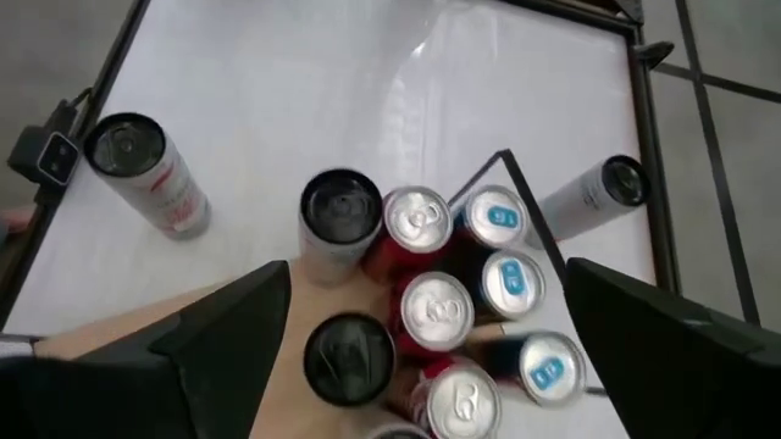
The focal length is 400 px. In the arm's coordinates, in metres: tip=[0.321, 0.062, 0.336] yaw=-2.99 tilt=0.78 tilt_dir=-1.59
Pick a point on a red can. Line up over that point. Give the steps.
Red can: at (432, 309)
Where the gripper would land: (365, 340)
Gap right in the image ≈ 0.050 m
Gap up in the image ≈ 0.026 m
Image right, in the arm's axes = (cos(yaw), sin(yaw)) = (cos(-2.99), sin(-2.99)) = (-0.989, -0.151)
Image up, in the arm's axes = (-sin(yaw), cos(yaw)) = (0.151, -0.989)
Move = gap right × image right + gap up × image up = 0.050 × (-0.989, -0.151) + 0.026 × (0.151, -0.989) = (-0.046, -0.033) m
New position = tip + move = (0.321, 0.062) + (-0.046, -0.033) = (0.275, 0.029) m
Distance to move = √((-0.046)² + (-0.033)²) = 0.057 m
Lined up before the move (within 0.02 m)? 0.057 ≥ 0.02, so no
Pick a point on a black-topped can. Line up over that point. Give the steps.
Black-topped can: at (348, 351)
Where the gripper would land: (365, 340)
Gap right in the image ≈ -0.010 m
Gap up in the image ≈ -0.008 m
Image right, in the arm's axes = (cos(yaw), sin(yaw)) = (cos(-2.99), sin(-2.99)) = (-0.989, -0.151)
Image up, in the arm's axes = (-sin(yaw), cos(yaw)) = (0.151, -0.989)
Move = gap right × image right + gap up × image up = -0.010 × (-0.989, -0.151) + (-0.008) × (0.151, -0.989) = (0.009, 0.009) m
New position = tip + move = (0.321, 0.062) + (0.009, 0.009) = (0.330, 0.071) m
Distance to move = √(0.009² + 0.009²) = 0.013 m
Lined up before the move (within 0.02 m)? 0.013 < 0.02, so yes
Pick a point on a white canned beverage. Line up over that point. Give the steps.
White canned beverage: at (608, 190)
Where the gripper would land: (365, 340)
Gap right in the image ≈ 0.226 m
Gap up in the image ≈ 0.142 m
Image right, in the arm's axes = (cos(yaw), sin(yaw)) = (cos(-2.99), sin(-2.99)) = (-0.989, -0.151)
Image up, in the arm's axes = (-sin(yaw), cos(yaw)) = (0.151, -0.989)
Move = gap right × image right + gap up × image up = 0.226 × (-0.989, -0.151) + 0.142 × (0.151, -0.989) = (-0.202, -0.175) m
New position = tip + move = (0.321, 0.062) + (-0.202, -0.175) = (0.119, -0.113) m
Distance to move = √((-0.202)² + (-0.175)²) = 0.267 m
Lined up before the move (within 0.02 m)? 0.267 ≥ 0.02, so no
